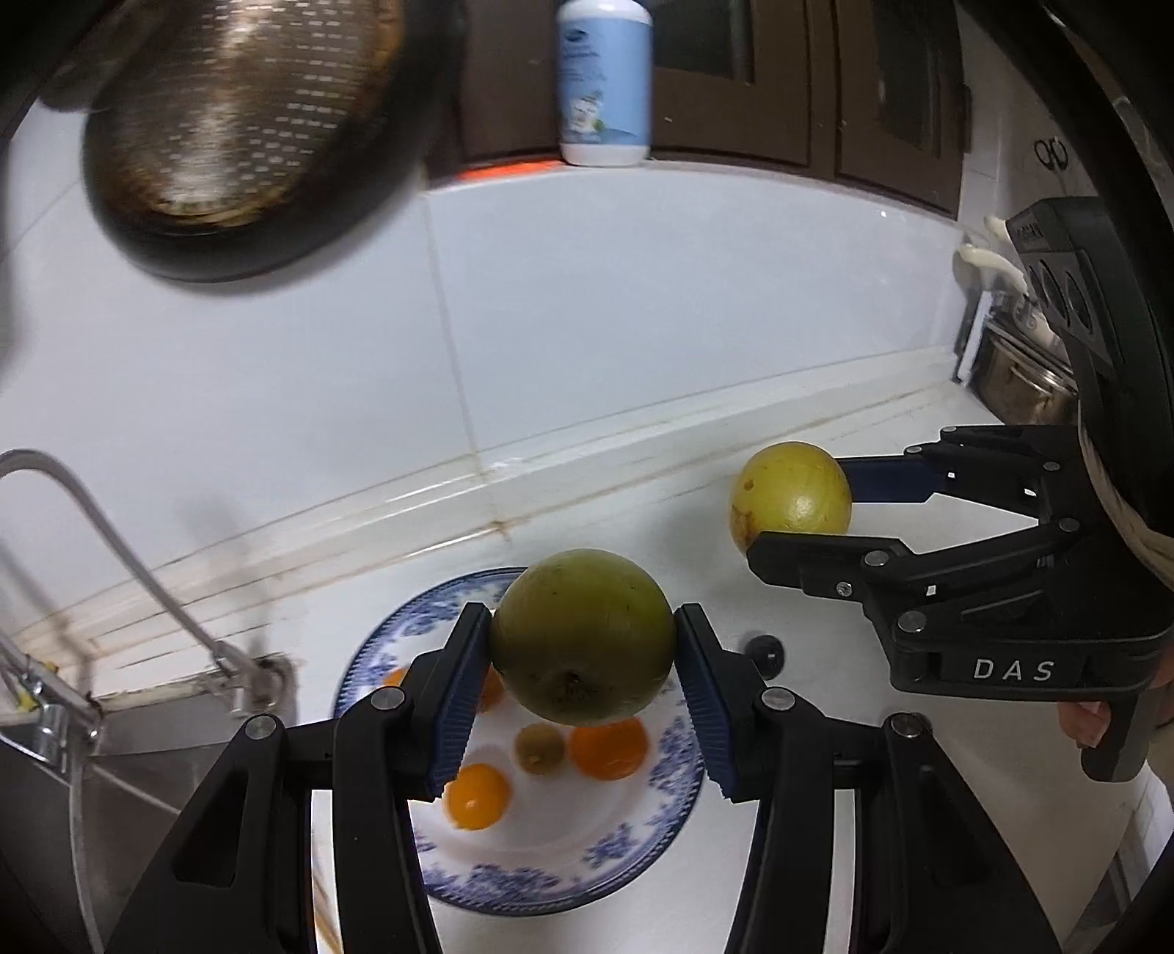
closer one (the greenish-yellow round fruit seen at [585, 634], the blue-patterned plate) ... greenish-yellow round fruit
the greenish-yellow round fruit seen at [585, 634] width estimate (centimetres) ... 4.4
